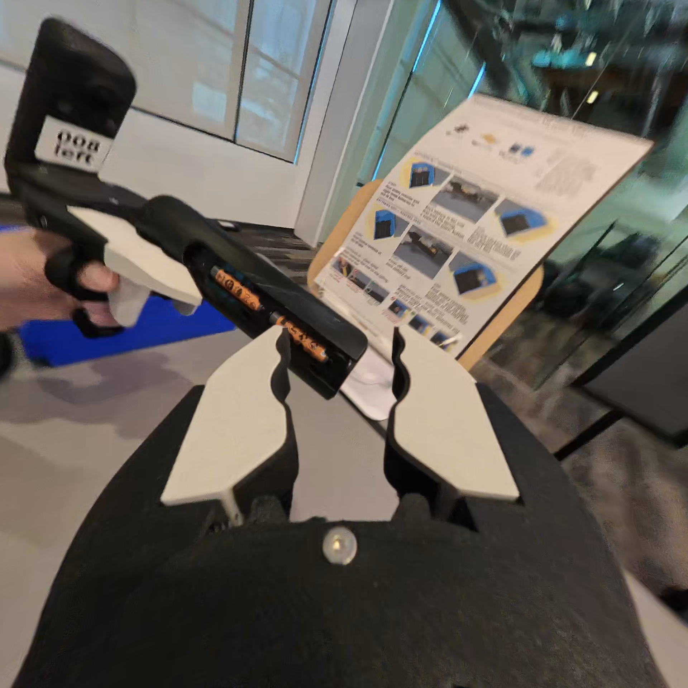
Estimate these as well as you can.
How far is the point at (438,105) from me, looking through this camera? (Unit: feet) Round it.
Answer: ~14 feet
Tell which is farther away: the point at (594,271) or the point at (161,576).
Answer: The point at (594,271)
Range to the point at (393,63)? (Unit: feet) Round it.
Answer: ~9 feet
